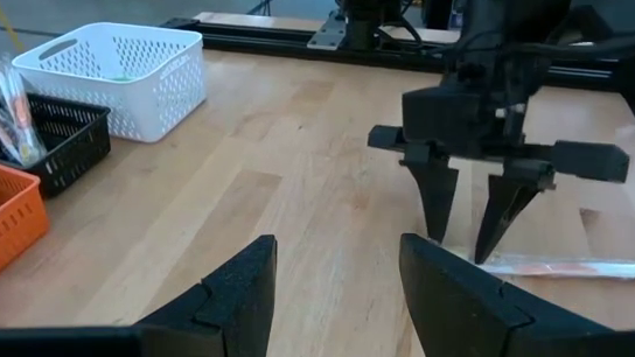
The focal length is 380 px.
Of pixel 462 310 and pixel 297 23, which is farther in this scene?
pixel 297 23

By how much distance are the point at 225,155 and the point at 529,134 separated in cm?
35.0

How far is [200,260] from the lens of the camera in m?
0.314

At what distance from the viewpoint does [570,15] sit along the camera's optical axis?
0.708ft

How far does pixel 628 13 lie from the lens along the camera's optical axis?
0.663ft

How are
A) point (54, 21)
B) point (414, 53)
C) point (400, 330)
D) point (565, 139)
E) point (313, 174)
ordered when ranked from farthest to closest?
point (54, 21), point (414, 53), point (565, 139), point (313, 174), point (400, 330)

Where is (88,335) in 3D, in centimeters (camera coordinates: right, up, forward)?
(-2.2, -1.5, 3.5)

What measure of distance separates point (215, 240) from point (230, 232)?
0.050 feet

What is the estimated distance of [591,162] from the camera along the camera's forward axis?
0.226 m

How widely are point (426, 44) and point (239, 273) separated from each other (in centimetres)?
59.5

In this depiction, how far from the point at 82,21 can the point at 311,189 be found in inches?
151.91

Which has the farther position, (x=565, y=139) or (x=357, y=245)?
(x=565, y=139)

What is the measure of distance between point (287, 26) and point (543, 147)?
57.7cm

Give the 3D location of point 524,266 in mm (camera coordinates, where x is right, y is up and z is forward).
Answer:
(165, -71, 308)

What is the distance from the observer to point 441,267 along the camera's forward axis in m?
0.082

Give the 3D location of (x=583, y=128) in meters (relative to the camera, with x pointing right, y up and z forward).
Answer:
(0.310, 0.058, 0.452)

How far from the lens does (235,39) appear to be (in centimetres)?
64.6

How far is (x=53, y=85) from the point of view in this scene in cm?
41.3

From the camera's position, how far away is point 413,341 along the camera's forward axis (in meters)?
0.262

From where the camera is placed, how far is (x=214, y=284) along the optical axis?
7.3 centimetres

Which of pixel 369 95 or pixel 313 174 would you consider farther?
pixel 369 95

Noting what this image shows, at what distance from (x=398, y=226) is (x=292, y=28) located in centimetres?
50.4

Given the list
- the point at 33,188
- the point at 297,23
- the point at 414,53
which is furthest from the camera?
the point at 297,23
